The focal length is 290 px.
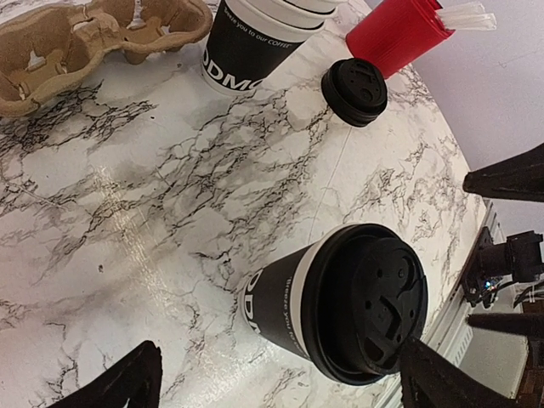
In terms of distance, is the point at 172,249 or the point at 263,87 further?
the point at 263,87

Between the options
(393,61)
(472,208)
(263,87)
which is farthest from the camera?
(472,208)

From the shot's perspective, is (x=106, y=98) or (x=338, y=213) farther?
(x=338, y=213)

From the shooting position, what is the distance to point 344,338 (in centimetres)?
11.6

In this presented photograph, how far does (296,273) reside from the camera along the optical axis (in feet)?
0.460

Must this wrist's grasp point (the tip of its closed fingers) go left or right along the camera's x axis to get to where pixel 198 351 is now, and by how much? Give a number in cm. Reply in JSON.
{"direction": "left", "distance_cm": 6.1}

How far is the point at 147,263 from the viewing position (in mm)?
194

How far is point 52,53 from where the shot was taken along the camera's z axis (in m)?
0.180

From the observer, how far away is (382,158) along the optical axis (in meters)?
0.363

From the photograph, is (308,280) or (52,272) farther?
(52,272)

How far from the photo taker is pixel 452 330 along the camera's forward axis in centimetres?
36.8

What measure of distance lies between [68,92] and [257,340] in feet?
0.874

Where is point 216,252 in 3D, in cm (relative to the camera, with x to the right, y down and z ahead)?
(-4.8, 3.4, 22.3)

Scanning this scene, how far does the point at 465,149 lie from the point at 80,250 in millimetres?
745

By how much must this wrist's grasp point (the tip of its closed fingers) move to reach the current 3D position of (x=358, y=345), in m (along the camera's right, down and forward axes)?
(0.034, 0.006, 0.020)

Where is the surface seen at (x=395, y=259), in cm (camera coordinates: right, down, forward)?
(6.1, 2.6, 13.9)

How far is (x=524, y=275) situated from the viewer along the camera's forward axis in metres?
0.349

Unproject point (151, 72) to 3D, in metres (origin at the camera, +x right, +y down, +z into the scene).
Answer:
(-0.118, -0.129, 0.232)

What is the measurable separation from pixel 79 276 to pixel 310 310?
0.162m

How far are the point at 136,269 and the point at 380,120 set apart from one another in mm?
367

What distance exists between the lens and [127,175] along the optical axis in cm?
20.2

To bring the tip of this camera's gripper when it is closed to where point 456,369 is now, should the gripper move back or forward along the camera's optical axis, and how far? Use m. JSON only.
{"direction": "back", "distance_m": 0.029}

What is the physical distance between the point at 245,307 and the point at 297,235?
86mm

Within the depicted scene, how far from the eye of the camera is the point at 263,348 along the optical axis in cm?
22.1

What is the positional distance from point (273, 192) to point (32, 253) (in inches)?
8.25

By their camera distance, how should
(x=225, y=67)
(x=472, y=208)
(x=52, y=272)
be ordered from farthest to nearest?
(x=472, y=208) > (x=225, y=67) > (x=52, y=272)

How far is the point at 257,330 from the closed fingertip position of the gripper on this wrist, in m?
0.113
